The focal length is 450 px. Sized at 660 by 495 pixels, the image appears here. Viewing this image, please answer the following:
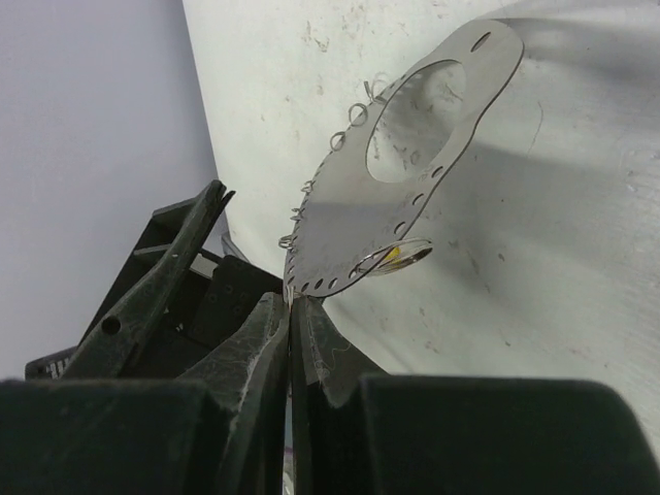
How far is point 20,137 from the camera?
568 millimetres

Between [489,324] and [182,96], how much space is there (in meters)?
0.572

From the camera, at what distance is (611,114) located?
0.165 m

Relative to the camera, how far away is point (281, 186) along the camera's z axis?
47.1 cm

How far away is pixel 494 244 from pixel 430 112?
0.077 metres

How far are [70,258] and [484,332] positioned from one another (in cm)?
63.2

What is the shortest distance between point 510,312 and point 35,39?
0.629 meters

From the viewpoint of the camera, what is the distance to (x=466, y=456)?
0.031 m

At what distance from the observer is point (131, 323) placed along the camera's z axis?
0.189 m

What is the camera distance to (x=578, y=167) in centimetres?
18.1

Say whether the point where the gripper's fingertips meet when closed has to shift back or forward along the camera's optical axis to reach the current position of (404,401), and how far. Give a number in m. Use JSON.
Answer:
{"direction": "back", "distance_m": 0.116}

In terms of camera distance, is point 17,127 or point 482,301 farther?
point 17,127

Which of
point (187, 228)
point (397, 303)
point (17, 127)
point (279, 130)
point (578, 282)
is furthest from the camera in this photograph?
point (17, 127)

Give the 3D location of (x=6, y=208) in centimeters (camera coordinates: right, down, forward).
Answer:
(-45.2, -5.4, 59.1)

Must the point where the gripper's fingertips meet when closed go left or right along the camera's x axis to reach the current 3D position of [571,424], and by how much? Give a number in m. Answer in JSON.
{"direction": "right", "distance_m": 0.031}

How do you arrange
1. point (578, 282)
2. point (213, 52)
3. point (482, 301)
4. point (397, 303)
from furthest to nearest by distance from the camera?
point (213, 52) > point (397, 303) > point (482, 301) > point (578, 282)

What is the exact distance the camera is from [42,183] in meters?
0.602

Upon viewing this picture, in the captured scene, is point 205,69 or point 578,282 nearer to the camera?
point 578,282

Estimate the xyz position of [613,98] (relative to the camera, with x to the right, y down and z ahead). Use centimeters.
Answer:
(9.9, -5.2, 16.2)

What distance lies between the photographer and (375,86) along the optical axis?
27.6 centimetres

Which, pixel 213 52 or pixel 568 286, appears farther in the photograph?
pixel 213 52

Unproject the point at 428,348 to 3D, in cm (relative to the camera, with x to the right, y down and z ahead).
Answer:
(6.8, 7.0, 31.8)

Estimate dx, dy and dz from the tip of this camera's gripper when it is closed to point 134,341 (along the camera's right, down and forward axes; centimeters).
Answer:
(-7.2, 2.4, 4.2)

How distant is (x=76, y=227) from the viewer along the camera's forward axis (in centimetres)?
64.9

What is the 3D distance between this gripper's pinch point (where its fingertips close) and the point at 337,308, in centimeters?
29.3

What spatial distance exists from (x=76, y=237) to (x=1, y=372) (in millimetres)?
257

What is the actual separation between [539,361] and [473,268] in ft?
0.186
